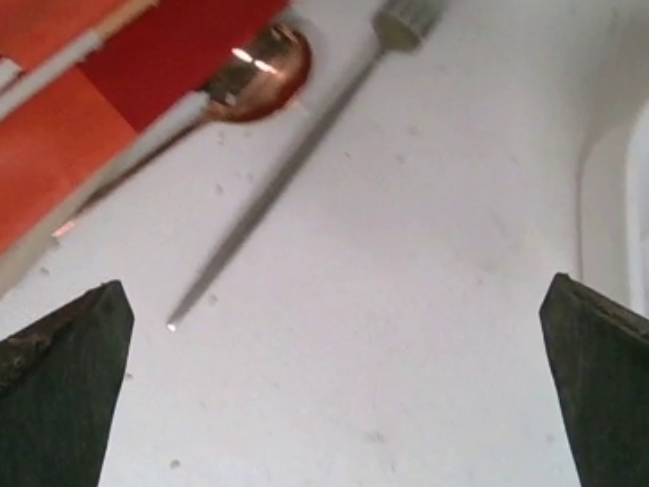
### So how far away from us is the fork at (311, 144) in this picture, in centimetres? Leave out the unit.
33.2

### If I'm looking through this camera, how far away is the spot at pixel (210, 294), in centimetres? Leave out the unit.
32.3

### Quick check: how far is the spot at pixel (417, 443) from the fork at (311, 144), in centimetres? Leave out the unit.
14.8

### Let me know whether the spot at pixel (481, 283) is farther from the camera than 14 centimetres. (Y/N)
Y

